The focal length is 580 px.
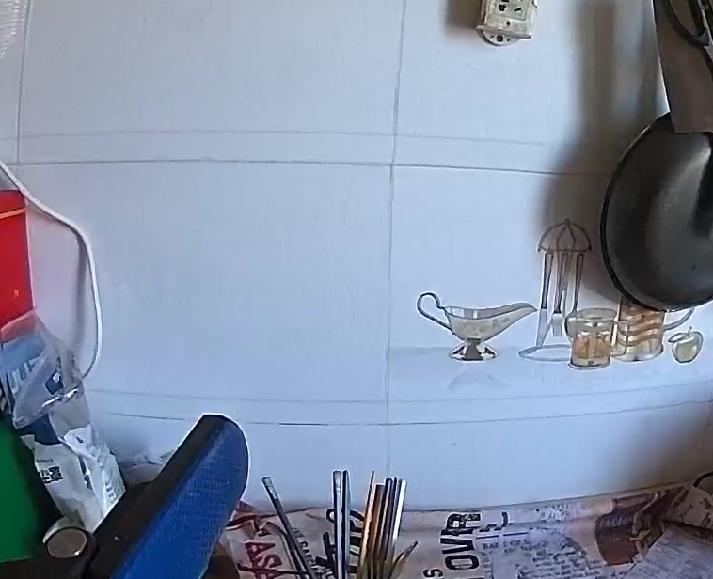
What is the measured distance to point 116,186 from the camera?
1.904 ft

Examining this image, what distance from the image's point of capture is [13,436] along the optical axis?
0.489m

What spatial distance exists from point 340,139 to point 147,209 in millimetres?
219

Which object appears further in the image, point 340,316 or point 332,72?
point 340,316

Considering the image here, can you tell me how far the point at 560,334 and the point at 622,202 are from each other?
6.85 inches

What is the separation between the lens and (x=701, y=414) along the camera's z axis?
66.6 centimetres

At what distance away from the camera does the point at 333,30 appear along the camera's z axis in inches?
21.41

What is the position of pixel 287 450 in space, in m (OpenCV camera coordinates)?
(-0.086, 0.187, 0.661)

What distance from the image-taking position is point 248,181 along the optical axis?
1.911 feet

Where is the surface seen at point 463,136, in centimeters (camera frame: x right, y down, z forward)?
(10.7, -15.7, 57.2)

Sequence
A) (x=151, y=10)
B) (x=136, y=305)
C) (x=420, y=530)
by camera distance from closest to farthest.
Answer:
(x=151, y=10), (x=136, y=305), (x=420, y=530)

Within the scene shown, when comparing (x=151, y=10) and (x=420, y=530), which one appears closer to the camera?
(x=151, y=10)

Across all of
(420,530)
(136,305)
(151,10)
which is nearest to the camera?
(151,10)

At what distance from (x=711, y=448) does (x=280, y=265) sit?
62.6 cm

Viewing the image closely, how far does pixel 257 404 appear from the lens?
2.119 ft

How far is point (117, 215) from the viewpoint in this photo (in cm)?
58.9

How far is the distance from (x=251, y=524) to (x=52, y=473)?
254 millimetres

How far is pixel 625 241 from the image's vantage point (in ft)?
1.779

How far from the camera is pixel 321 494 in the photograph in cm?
67.6

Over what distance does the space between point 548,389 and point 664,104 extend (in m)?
0.361

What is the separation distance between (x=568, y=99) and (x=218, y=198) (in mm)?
383

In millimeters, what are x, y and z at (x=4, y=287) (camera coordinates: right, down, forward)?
(-385, 3, 540)
